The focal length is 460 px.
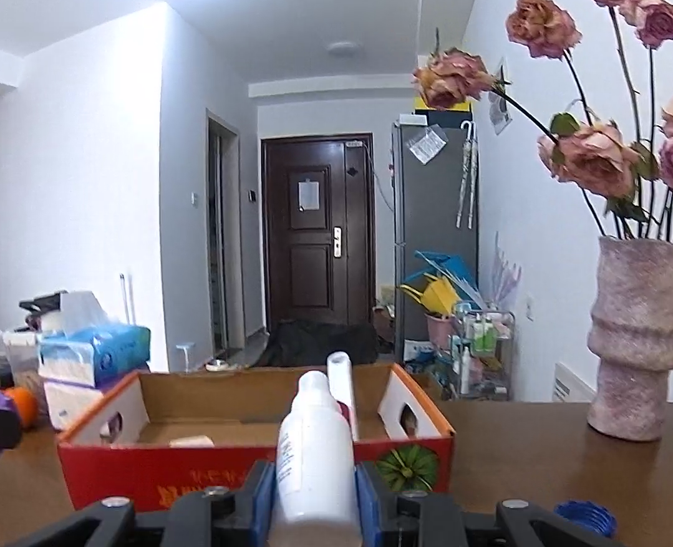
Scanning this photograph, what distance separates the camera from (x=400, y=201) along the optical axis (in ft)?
10.080

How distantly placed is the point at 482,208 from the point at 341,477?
2923 millimetres

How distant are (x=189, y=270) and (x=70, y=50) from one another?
198.3cm

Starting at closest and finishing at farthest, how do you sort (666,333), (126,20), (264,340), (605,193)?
(605,193), (666,333), (126,20), (264,340)

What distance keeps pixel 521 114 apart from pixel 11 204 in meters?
3.376

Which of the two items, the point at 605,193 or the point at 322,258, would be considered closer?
the point at 605,193

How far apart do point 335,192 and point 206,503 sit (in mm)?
4830

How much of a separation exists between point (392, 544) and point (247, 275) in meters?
4.474

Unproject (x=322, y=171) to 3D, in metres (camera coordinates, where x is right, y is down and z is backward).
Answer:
(-0.136, -1.083, -4.824)

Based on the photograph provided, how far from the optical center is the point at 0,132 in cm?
286.3

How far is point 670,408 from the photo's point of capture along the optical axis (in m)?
0.553

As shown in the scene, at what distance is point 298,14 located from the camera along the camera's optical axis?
10.231ft

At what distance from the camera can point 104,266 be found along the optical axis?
2.801m

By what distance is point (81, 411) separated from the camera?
496 mm

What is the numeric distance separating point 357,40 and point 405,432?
3837 millimetres

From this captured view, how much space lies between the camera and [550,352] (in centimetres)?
154.0

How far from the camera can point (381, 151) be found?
15.405 ft

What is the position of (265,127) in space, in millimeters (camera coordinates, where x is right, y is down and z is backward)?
(-740, -1596, -4819)

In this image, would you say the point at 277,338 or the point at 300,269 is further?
the point at 300,269

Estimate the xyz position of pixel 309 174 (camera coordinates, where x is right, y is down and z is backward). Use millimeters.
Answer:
(-273, -1054, -4842)

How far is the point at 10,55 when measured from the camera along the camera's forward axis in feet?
8.952

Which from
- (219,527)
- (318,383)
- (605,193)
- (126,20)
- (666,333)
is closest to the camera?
(219,527)

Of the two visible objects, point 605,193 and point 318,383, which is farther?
point 605,193
